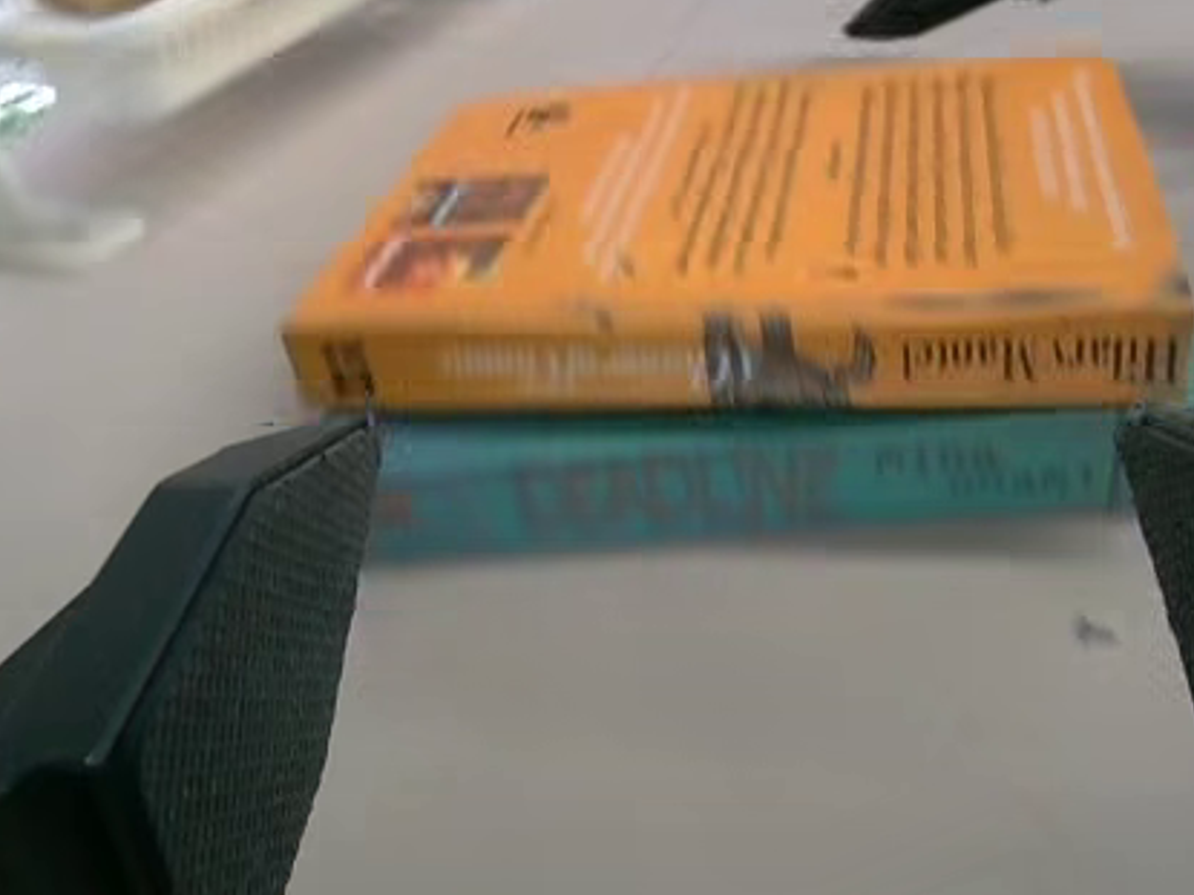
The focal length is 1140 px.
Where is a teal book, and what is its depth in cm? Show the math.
Location: (473, 487)
Opposite edges: (744, 414), (749, 532)
Size in pixels = √((749 - 744)² + (532 - 414)²) = 118 px
Real size ≈ 3.1 cm
Distance from the camera = focal length · real size / size in pixels = 1140 · 3.1 / 118 = 29.9 cm
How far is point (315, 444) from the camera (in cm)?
8.9
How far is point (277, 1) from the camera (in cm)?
52.3
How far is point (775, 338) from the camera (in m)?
0.280
